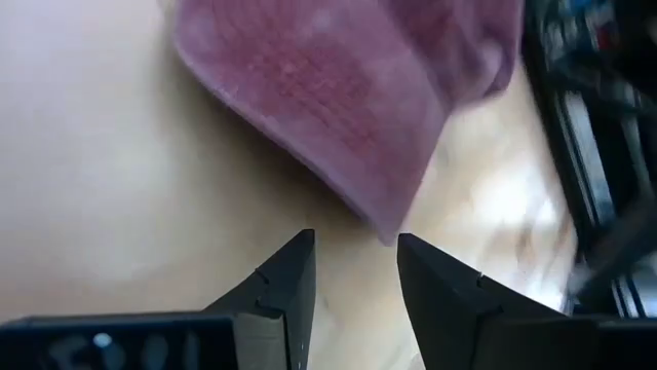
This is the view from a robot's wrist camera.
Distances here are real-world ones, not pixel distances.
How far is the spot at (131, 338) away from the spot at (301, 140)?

approx 103 mm

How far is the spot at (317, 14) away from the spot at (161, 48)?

approx 65 mm

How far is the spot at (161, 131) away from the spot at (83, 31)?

approx 41 mm

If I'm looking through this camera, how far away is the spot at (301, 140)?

About 132 mm.

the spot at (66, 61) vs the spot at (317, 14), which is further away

Farther: the spot at (317, 14)

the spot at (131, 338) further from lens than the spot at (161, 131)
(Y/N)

N.

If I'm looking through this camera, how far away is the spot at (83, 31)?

It's about 116 mm away.

